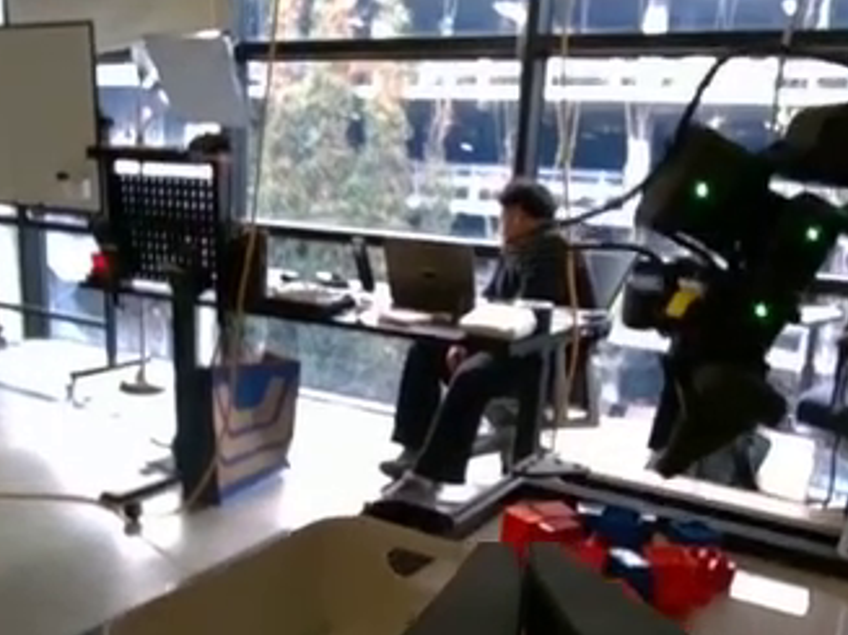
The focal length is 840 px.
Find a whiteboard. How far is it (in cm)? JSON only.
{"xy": [14, 68], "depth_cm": 358.5}
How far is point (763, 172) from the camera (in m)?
0.545
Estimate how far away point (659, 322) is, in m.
0.577
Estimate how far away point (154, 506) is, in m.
2.947
